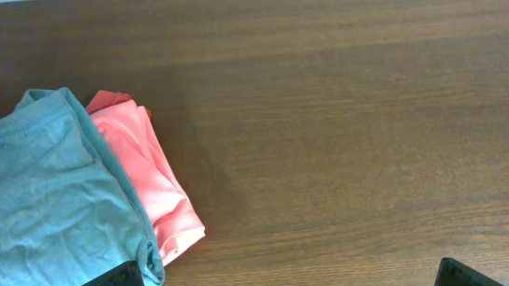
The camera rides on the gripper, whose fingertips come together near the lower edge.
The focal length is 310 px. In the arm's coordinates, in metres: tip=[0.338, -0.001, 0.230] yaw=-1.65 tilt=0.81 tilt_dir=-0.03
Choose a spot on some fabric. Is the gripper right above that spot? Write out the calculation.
Fabric: at (121, 121)
Where the gripper would land: (300, 280)
Error right in the picture: about -0.186 m
Error up in the picture: about 0.153 m
Picture right, in the arm's axes = (cos(yaw), sin(yaw)) = (cos(-1.65), sin(-1.65)) = (-0.079, -0.997)
Picture up, in the arm's axes = (-sin(yaw), cos(yaw)) = (0.997, -0.079)
Move = error right * picture right + error up * picture up = -0.186 * (-0.079, -0.997) + 0.153 * (0.997, -0.079) = (0.167, 0.173) m
New position = tip + move = (0.338, -0.001) + (0.167, 0.173) = (0.505, 0.172) m
Length of the move = sqrt(0.167^2 + 0.173^2) = 0.240 m
Lined up (within 0.02 m)? 0.240 >= 0.02, so no
